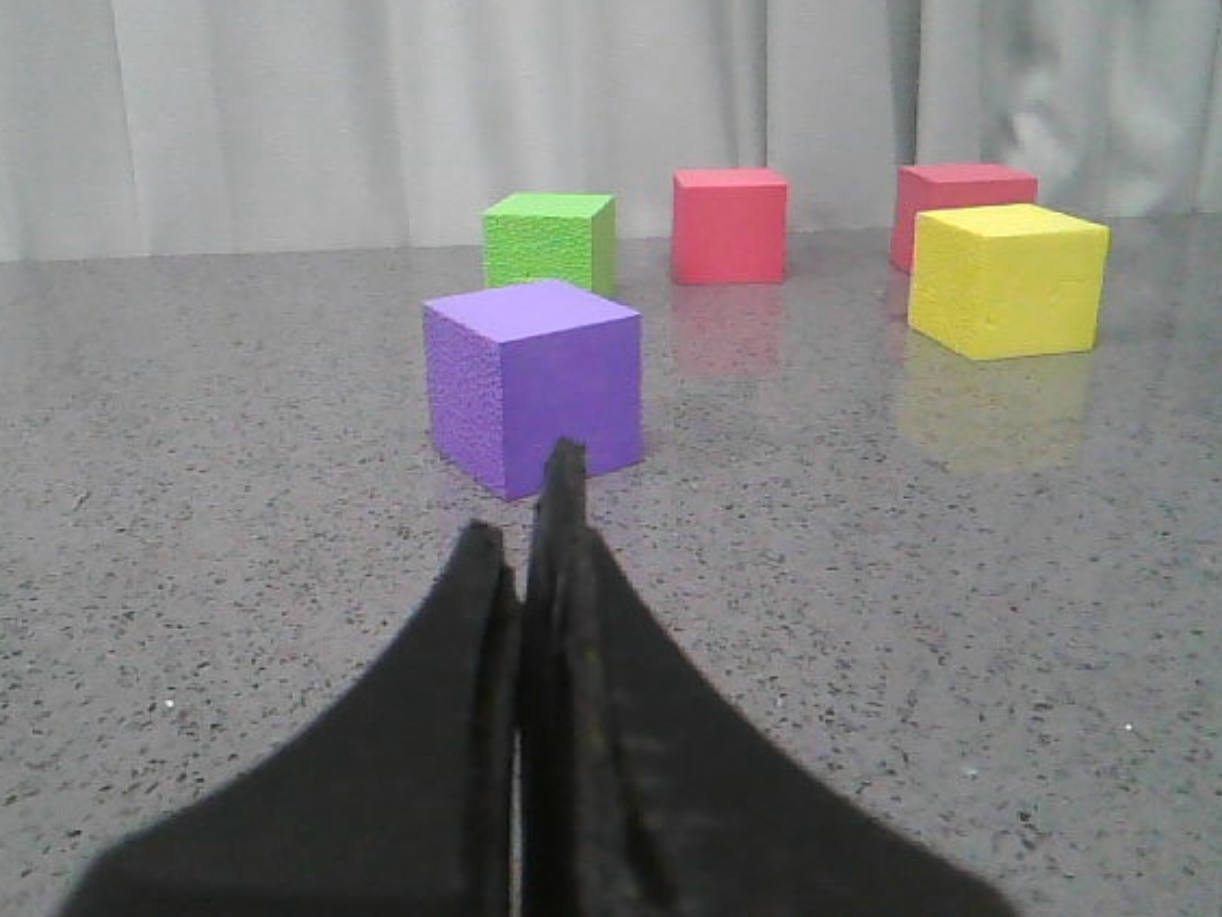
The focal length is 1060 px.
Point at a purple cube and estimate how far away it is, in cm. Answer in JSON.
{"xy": [531, 360], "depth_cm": 36.0}
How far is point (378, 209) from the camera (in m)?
0.75
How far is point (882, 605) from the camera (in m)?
0.30
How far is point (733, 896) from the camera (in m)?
0.05
